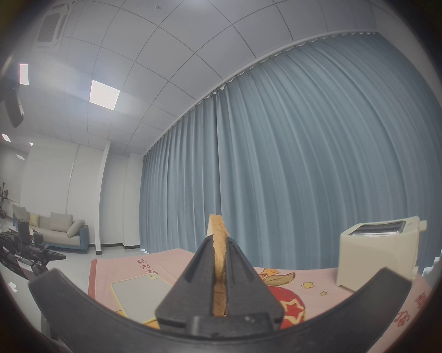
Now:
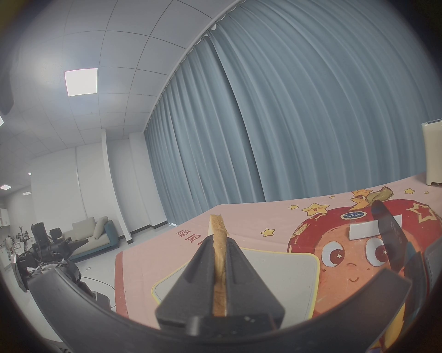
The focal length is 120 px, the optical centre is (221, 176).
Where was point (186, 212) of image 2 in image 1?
[159, 242]
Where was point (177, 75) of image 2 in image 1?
[183, 119]
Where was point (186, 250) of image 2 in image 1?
[137, 271]
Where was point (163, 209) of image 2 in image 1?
[139, 233]
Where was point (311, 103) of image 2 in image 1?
[275, 179]
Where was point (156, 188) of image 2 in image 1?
[138, 211]
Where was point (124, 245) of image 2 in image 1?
[92, 254]
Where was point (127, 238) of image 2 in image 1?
[97, 249]
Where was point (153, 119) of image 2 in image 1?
[155, 149]
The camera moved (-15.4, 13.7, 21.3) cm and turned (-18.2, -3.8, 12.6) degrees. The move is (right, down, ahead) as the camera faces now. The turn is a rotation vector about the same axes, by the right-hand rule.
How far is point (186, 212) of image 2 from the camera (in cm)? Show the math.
Match in image 1: (159, 242)
Lens distortion: too large to triangulate
Estimated depth ≈ 210.4 cm
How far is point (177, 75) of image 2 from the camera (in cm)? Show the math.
Match in image 1: (183, 119)
Lens distortion: too large to triangulate
Estimated depth ≈ 152.9 cm
